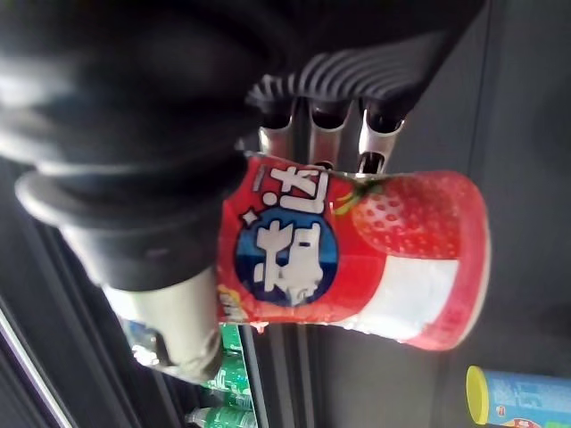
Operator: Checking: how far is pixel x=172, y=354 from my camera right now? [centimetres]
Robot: 7.3 cm
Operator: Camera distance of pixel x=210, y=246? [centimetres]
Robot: 6.6 cm
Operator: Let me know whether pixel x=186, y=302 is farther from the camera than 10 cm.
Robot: no
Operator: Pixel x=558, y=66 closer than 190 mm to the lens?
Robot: no
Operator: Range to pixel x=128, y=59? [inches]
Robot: 1.5 in
